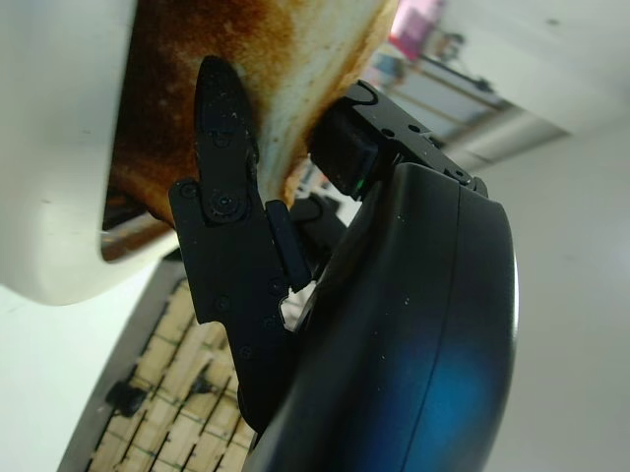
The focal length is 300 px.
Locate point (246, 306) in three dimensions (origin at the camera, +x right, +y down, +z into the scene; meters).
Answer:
(-0.014, 0.018, 0.071)

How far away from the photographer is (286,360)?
0.225 feet

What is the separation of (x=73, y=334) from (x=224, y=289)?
486 millimetres

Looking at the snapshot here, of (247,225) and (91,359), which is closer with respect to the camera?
(247,225)

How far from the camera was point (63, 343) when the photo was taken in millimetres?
405

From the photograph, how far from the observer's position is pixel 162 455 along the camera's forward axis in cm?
279.5

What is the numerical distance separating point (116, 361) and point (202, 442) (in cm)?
117.9

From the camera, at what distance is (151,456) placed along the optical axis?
9.209 ft

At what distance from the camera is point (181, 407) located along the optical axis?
9.350 feet

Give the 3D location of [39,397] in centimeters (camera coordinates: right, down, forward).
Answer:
(-37.7, 23.8, 40.9)

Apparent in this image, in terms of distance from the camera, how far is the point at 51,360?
0.395 meters

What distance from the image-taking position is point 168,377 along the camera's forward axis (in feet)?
9.052

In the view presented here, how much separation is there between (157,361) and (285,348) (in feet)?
10.645

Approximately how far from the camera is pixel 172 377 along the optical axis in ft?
9.033

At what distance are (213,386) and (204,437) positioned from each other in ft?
1.500

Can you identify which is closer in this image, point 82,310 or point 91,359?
point 82,310

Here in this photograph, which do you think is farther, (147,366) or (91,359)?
(147,366)

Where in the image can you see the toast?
(284, 58)
